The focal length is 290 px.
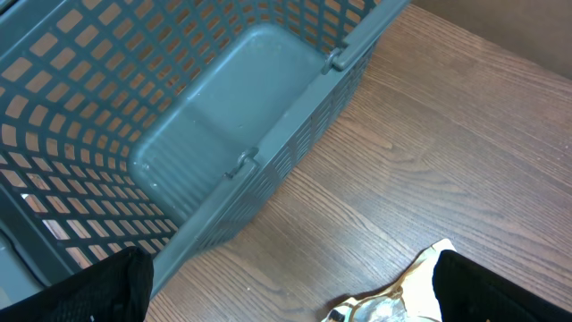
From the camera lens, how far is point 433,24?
0.52m

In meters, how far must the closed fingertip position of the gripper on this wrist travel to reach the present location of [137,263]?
0.05

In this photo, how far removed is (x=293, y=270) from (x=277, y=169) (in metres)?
0.19

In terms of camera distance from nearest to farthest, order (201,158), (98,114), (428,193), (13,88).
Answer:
(13,88), (98,114), (428,193), (201,158)

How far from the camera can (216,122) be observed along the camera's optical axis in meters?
0.50

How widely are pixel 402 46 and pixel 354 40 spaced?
36.4cm

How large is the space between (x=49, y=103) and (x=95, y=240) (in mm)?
188

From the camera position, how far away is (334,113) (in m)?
0.40

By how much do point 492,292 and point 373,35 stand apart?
0.19m

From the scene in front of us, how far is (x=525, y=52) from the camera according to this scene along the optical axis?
48.2 cm

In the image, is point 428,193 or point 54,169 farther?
point 428,193

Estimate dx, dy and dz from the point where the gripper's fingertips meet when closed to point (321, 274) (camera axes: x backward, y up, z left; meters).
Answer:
(-0.338, -0.134, -0.052)

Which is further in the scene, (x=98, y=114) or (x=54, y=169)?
(x=98, y=114)

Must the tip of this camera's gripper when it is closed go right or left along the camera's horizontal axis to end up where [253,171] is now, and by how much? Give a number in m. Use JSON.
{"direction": "left", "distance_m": 0.022}

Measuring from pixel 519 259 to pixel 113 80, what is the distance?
61.4cm

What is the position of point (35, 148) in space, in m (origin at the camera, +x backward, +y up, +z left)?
(-0.328, 0.015, 0.287)

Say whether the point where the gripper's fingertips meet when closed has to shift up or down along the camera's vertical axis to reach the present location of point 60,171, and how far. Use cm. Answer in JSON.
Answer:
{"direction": "up", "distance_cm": 2.3}

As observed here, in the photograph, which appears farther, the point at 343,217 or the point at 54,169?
the point at 343,217

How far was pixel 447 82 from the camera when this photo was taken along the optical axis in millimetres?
490

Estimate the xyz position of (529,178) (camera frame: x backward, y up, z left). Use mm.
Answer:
(-435, -25, -367)

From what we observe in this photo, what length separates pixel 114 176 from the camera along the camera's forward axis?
0.42 metres

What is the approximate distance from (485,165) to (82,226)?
533 millimetres

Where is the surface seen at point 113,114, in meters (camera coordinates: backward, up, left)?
(-0.413, 0.067, 0.249)

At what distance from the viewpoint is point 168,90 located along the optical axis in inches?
18.52

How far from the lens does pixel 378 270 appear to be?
1.395 ft

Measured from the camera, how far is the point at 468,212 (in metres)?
0.43

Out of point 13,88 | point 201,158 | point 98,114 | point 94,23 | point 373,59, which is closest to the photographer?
point 13,88
